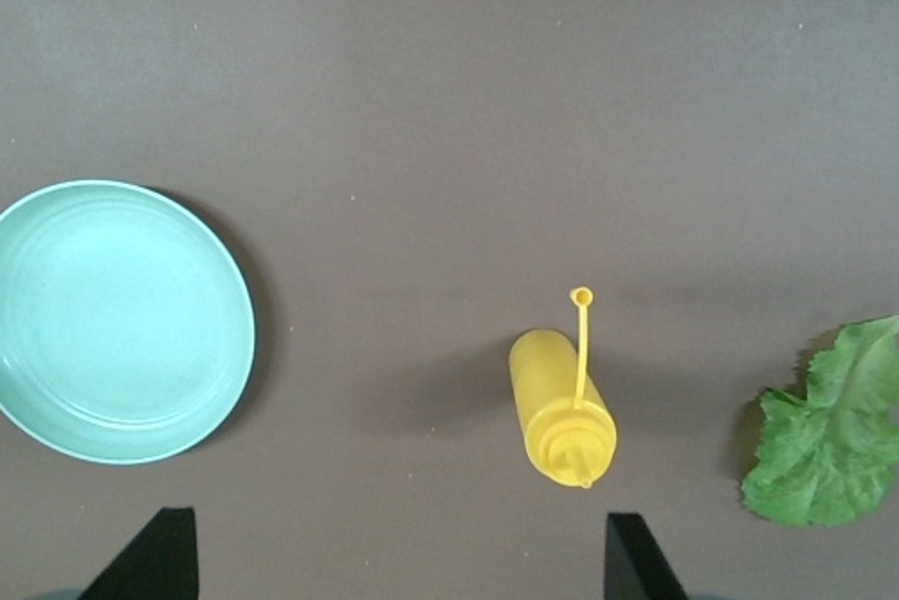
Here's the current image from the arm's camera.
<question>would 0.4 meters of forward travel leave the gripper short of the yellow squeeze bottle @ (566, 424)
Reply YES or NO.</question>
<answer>NO</answer>
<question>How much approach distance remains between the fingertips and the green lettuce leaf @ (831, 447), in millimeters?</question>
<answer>The green lettuce leaf @ (831, 447): 327 millimeters.</answer>
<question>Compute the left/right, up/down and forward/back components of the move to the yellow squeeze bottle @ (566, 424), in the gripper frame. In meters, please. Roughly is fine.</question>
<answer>The gripper should go 0.07 meters right, 0.04 meters down and 0.18 meters forward.</answer>
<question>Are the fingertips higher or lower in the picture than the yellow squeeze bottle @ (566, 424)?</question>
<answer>In the picture, the fingertips appear lower than the yellow squeeze bottle @ (566, 424).</answer>
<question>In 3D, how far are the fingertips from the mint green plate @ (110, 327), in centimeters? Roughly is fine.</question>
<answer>40 centimeters in a straight line.</answer>
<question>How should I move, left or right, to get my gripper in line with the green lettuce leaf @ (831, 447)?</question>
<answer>Right!</answer>
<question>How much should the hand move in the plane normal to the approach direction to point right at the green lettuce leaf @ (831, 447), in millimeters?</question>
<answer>The in-plane displacement from the gripper axis to the green lettuce leaf @ (831, 447) amounts to 289 millimeters right and 105 millimeters down.</answer>
